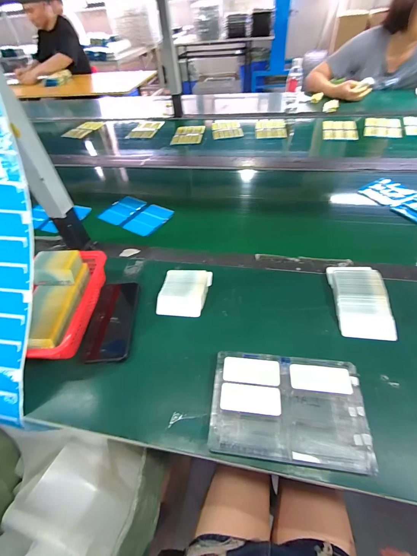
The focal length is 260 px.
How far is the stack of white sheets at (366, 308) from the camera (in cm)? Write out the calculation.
Edges: (353, 267), (370, 340)
Actual size ≈ 13.7 cm
Size in the image = √((370 − 353)² + (340 − 267)²) = 75 px
Depth = focal length × actual size ÷ size in the image = 260 × 13.7 ÷ 75 = 47.5 cm
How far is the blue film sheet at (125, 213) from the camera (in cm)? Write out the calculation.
Edges: (98, 218), (146, 202)
Actual size ≈ 14.4 cm
Size in the image = √((146 − 98)² + (218 − 202)²) = 51 px
Depth = focal length × actual size ÷ size in the image = 260 × 14.4 ÷ 51 = 73.4 cm
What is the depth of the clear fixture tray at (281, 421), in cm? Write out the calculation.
Edges: (209, 417), (372, 436)
Actual size ≈ 23.3 cm
Size in the image = √((372 − 209)² + (436 − 417)²) = 164 px
Depth = focal length × actual size ÷ size in the image = 260 × 23.3 ÷ 164 = 36.9 cm
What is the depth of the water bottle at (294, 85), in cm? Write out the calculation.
Edges: (296, 58), (290, 113)
Actual size ≈ 25.8 cm
Size in the image = √((296 − 290)² + (113 − 58)²) = 55 px
Depth = focal length × actual size ÷ size in the image = 260 × 25.8 ÷ 55 = 122.0 cm
